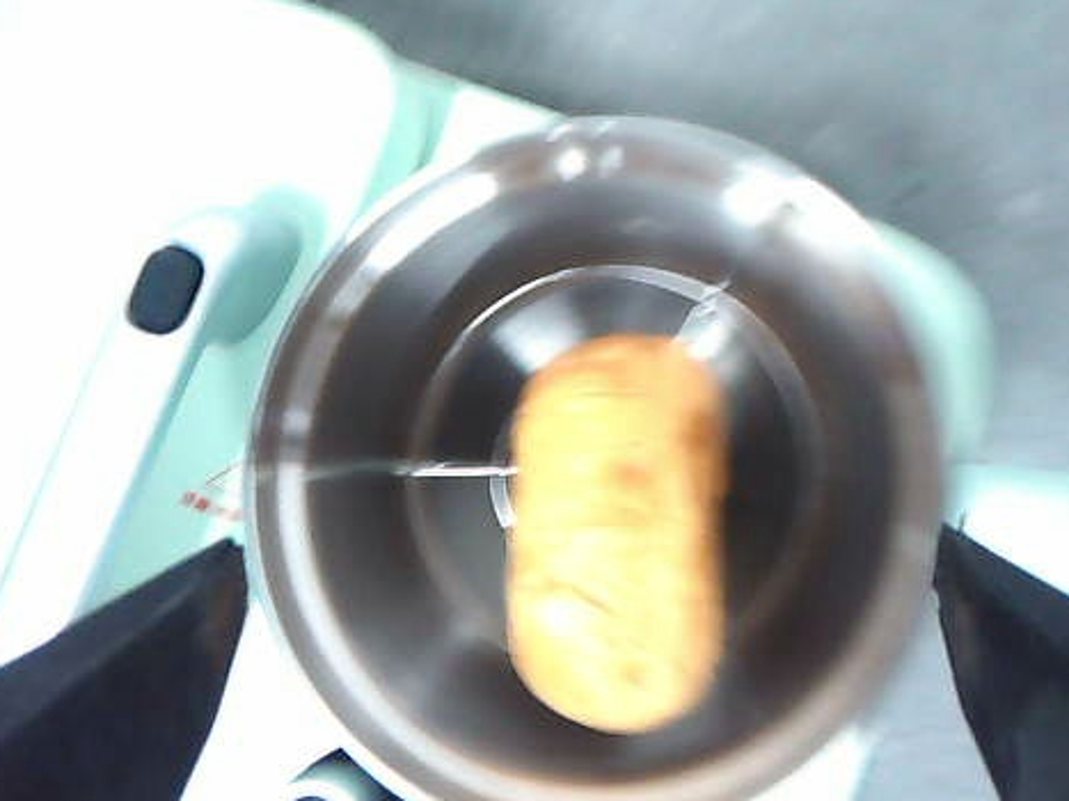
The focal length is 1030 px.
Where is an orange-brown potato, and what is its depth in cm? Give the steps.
Position in the image: (616, 527)
Edges: (613, 728), (619, 335)
Size in pixels = sqrt((619 - 613)**2 + (728 - 335)**2) = 393 px
Actual size ~ 8.5 cm
Depth = focal length * actual size / size in pixels = 1030 * 8.5 / 393 = 22.3 cm
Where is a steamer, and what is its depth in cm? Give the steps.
Position in the image: (596, 465)
Edges: (268, 599), (918, 370)
Size in pixels = sqrt((918 - 268)**2 + (599 - 370)**2) = 689 px
Actual size ~ 14.5 cm
Depth = focal length * actual size / size in pixels = 1030 * 14.5 / 689 = 21.7 cm
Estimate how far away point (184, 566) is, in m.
0.112
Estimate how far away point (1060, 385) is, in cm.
35.0
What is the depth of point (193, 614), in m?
0.107
